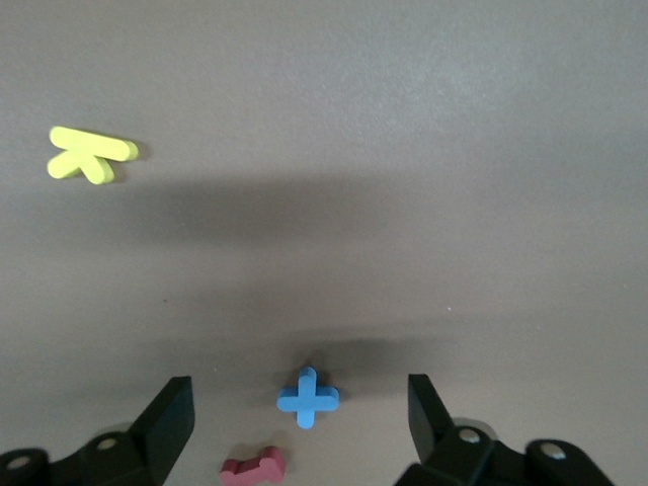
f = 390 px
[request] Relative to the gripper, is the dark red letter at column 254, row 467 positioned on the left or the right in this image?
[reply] Left
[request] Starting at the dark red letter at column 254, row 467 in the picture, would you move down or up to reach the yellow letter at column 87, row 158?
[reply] Up
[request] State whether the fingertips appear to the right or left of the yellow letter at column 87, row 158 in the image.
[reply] Right
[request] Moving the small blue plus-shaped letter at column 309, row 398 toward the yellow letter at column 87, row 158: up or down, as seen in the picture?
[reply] Up
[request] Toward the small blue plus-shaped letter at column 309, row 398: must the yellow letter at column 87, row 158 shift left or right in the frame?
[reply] Right
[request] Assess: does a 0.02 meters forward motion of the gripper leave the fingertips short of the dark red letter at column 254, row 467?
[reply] Yes
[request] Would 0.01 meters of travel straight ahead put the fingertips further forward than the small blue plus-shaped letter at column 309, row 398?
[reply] No
